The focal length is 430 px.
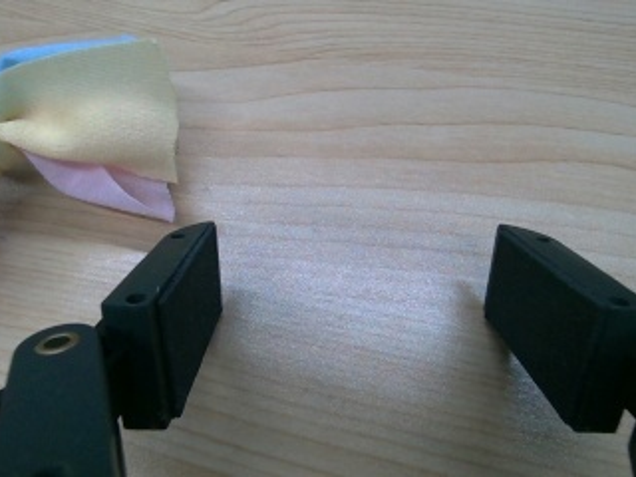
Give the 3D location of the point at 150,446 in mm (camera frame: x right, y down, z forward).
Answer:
(-35, 44, 90)

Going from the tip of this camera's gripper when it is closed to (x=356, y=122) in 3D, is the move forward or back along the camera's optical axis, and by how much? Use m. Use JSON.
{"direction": "forward", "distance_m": 0.021}

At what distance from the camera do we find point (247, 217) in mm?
117

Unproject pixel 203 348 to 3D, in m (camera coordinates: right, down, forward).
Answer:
(-0.021, 0.021, 0.081)

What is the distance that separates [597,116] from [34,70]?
0.155 m

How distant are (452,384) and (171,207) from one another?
0.080 meters

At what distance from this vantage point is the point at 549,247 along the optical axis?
78 millimetres

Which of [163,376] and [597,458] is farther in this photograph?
[597,458]

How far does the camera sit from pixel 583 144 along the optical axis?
0.129 meters

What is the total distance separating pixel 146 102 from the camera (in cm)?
9.7

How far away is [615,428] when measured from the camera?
0.065 meters

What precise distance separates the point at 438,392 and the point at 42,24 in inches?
7.07

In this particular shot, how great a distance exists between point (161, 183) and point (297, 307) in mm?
47

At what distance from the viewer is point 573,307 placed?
6.5 cm

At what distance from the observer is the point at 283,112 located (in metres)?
0.135

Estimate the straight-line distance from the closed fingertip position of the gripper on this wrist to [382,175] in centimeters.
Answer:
2.8

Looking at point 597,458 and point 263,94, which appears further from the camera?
point 263,94

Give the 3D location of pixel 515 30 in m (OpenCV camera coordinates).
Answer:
(0.071, -0.075, 0.154)

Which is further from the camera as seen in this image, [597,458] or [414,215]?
[414,215]

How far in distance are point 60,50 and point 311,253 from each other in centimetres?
7.5

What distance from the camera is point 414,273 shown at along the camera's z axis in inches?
4.29

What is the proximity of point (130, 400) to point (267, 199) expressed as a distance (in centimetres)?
6.8

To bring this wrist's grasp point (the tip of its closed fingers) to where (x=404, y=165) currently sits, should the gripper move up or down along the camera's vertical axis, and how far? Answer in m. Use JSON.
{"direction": "up", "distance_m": 0.027}

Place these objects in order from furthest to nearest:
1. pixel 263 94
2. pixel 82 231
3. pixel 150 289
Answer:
pixel 263 94, pixel 82 231, pixel 150 289

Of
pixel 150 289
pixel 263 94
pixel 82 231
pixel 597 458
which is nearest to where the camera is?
pixel 150 289

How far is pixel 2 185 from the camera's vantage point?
0.122m

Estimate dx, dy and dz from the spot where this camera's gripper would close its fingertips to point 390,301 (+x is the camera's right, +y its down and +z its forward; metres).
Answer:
(0.009, 0.009, -0.007)
